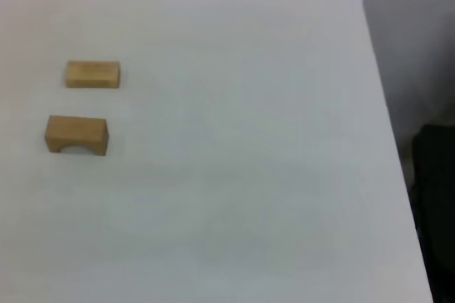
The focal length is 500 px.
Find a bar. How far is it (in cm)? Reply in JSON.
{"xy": [91, 74], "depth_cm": 60.9}
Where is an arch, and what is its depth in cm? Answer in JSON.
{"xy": [77, 135], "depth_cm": 53.8}
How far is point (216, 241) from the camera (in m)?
0.516
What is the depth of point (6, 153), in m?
0.563
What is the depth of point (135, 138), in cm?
57.8
